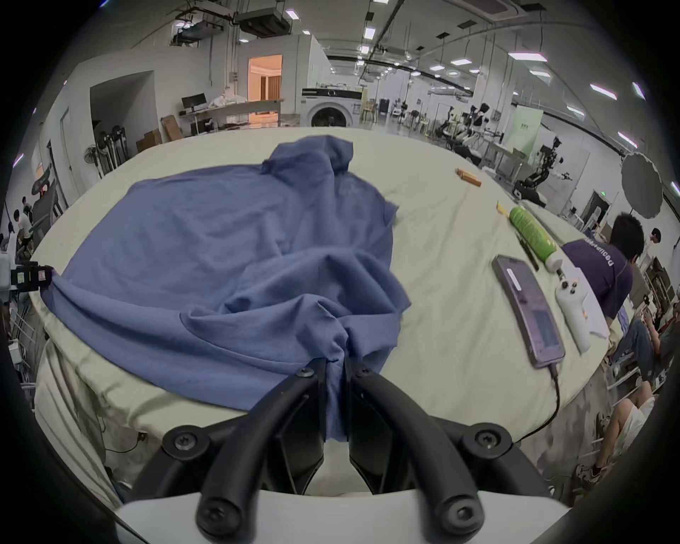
**How far is point column 320, row 196 from where the picture was taken? No need to be exact.**
~28cm

**If you measured straight from point column 400, row 303 to point column 320, row 196 with a ruler, what would you get? No need to be exact.**
~20cm

**what depth is point column 301, row 174 at
No need to be exact.**
~31cm

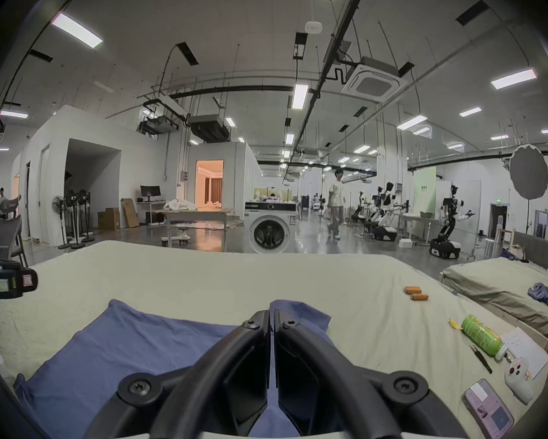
**How far is point column 169, row 115 from where the picture was taken? No need to be exact.**
~549cm

**If you measured straight from point column 185, row 154 to point column 350, row 185 with a ruler, what would you get? No need to be exact.**
~718cm

**what depth is point column 350, row 185 at
No need to be exact.**
~798cm

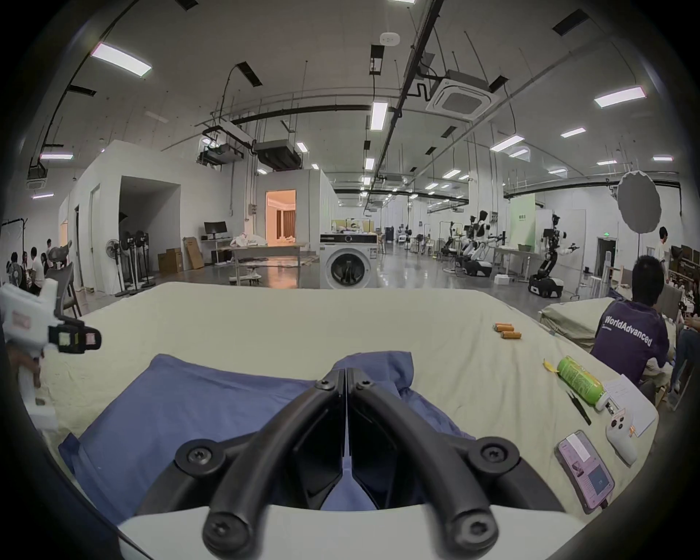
**How far is point column 283, row 298 from where the picture was taken? No need to be exact.**
~90cm

**If you measured straight from point column 368, row 178 to point column 223, row 182 with a ruler, what would you get? No need to be exact.**
~545cm

**what depth is point column 477, row 151 at
No need to be exact.**
~533cm

